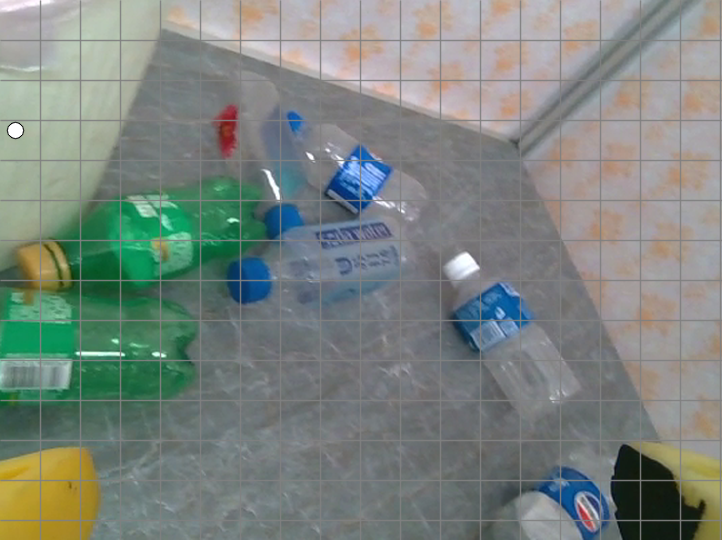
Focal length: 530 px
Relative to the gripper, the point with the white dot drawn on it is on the left.
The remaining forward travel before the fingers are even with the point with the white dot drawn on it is 159 mm.
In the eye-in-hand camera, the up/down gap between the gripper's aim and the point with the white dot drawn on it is 31 mm up.
